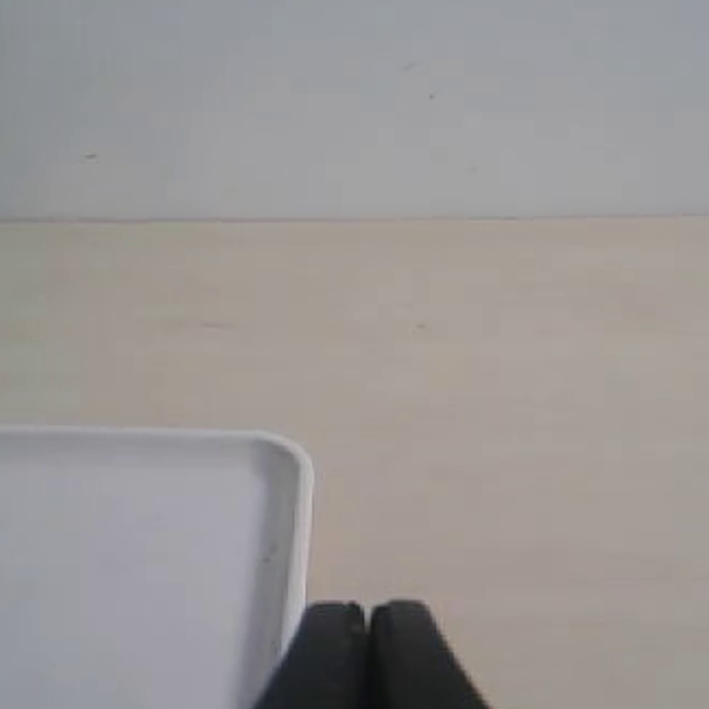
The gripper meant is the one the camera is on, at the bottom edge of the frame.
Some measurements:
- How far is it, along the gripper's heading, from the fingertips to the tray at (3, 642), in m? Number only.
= 0.221
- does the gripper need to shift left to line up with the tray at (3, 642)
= yes
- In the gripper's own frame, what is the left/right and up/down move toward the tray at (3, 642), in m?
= left: 0.122 and down: 0.142
